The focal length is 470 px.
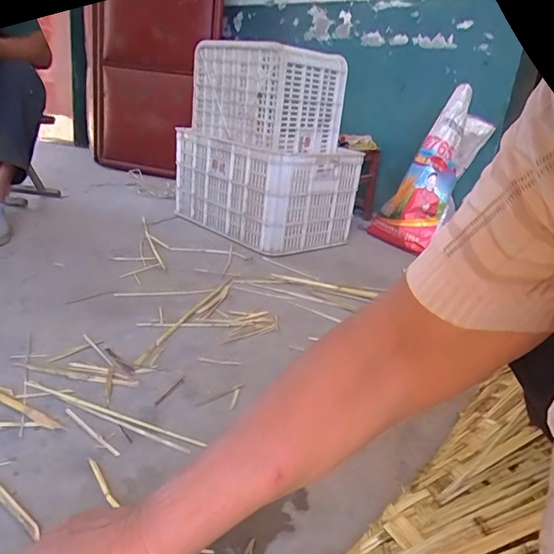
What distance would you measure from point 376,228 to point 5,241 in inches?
44.81

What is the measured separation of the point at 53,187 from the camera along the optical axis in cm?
171.3

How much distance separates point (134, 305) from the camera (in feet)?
3.35

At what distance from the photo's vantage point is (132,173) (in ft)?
6.59

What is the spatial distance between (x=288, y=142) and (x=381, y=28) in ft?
2.13

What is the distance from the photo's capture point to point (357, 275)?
5.104 ft

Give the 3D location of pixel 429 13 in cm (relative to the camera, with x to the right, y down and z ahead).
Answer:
(51.1, -88.6, 159.2)

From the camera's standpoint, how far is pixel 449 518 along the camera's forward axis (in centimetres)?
46.2

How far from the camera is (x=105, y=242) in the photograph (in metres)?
1.38

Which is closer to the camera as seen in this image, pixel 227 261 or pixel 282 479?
pixel 282 479

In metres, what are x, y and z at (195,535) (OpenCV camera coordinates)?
(-0.052, 0.165, 0.303)

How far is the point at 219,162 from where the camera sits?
1466mm

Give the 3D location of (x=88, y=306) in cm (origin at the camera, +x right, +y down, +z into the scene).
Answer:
(-39.4, 6.1, 99.1)

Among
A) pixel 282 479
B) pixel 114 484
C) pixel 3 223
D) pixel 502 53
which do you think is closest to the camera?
pixel 282 479

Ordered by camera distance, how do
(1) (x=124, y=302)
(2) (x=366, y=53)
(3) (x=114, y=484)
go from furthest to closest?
(2) (x=366, y=53) → (1) (x=124, y=302) → (3) (x=114, y=484)

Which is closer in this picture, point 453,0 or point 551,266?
point 551,266

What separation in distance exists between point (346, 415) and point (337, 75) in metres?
1.31

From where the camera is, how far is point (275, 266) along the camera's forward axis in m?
1.35

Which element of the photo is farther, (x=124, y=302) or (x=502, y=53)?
(x=502, y=53)

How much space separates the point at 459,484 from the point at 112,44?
1580 millimetres

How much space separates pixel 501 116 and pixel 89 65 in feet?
4.61

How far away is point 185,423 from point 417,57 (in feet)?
5.21

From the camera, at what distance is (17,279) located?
104.1 cm
